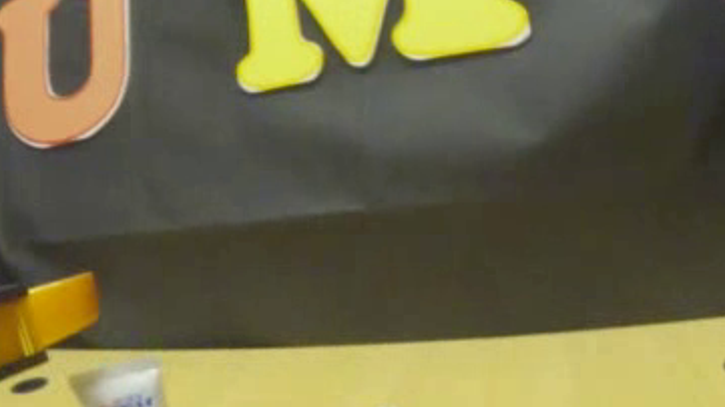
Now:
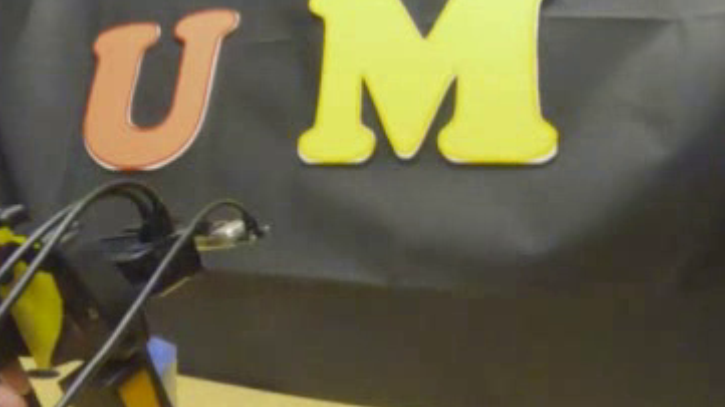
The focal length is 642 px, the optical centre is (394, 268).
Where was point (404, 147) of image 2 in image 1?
[357, 54]
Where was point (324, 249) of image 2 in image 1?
[291, 183]
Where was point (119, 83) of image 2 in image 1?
[30, 54]
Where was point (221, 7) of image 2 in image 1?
out of view
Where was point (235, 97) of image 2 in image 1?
[158, 38]
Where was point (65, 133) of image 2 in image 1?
out of view
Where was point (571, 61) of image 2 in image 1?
out of view
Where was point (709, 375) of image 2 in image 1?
out of view
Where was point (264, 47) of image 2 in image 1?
out of view
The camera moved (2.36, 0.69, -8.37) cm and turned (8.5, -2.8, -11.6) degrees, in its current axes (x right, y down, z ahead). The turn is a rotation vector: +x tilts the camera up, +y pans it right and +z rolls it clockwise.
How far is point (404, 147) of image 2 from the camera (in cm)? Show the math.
In image 1: (357, 54)
Lens distortion: too large to triangulate
Estimated depth ≈ 79.7 cm
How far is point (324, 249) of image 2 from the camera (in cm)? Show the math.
In image 1: (291, 183)
Lens distortion: too large to triangulate
Estimated depth ≈ 81.6 cm
